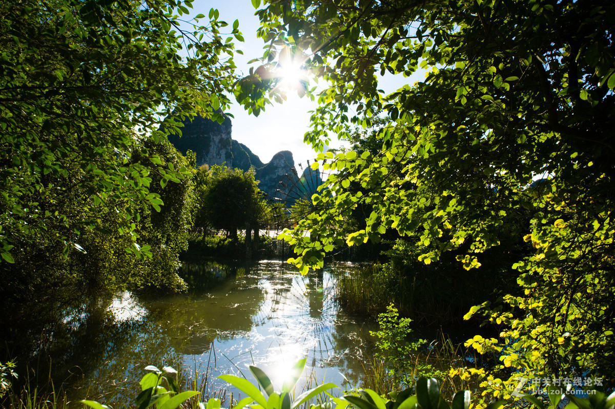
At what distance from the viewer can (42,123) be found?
7.73 feet

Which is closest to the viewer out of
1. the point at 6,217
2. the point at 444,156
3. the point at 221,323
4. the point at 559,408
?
the point at 444,156

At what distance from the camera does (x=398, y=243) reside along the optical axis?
324 inches

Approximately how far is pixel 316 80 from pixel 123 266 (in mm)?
7537

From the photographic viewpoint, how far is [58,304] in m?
7.17

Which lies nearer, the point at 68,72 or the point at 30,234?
the point at 68,72

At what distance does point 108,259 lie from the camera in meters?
7.01

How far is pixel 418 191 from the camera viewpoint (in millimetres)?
2229

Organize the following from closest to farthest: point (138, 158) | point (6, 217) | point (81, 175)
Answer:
point (6, 217), point (81, 175), point (138, 158)

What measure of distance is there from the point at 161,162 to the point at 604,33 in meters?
3.00

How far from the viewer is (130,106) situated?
98.9 inches

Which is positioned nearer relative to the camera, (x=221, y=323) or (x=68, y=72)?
(x=68, y=72)

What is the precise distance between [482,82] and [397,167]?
30.7 inches

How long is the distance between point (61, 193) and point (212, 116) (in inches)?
130

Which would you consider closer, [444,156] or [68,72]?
[444,156]

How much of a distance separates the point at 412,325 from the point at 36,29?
8399 mm

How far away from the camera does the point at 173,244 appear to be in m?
9.95

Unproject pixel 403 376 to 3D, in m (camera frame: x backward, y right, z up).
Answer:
(-4.00, 1.35, -2.43)

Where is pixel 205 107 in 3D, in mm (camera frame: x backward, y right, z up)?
(-2947, -1061, 1008)

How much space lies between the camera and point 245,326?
775 centimetres

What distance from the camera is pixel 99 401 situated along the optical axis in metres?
4.31

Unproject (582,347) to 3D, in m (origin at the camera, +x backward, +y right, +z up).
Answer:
(-1.80, 1.74, -0.90)

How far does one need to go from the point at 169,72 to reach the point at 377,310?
7.69 metres
